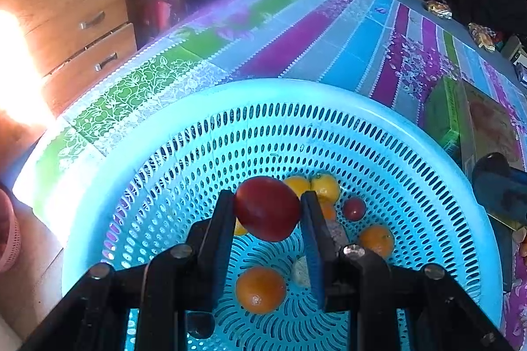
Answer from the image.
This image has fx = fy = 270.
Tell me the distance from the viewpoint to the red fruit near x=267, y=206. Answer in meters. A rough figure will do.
Roughly 0.11 m
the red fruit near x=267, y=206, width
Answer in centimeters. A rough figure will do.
Roughly 3 cm
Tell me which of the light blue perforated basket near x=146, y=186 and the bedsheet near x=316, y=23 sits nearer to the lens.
The light blue perforated basket
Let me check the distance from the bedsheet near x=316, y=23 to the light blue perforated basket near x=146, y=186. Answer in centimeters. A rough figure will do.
Roughly 52 cm
